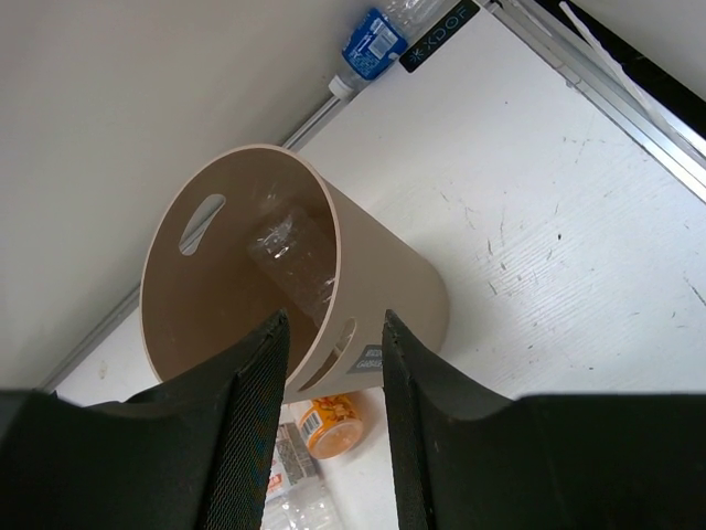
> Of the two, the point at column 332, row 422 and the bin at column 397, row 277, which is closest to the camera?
The bin
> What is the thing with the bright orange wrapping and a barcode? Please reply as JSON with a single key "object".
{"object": "drink container"}
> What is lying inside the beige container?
A clear plastic bottle is lying inside it.
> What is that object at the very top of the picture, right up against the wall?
It is a clear plastic bottle with a blue label and a white cap.
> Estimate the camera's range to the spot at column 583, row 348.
Around 39.4 centimetres
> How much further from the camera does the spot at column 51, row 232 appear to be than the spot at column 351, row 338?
Around 31.9 centimetres
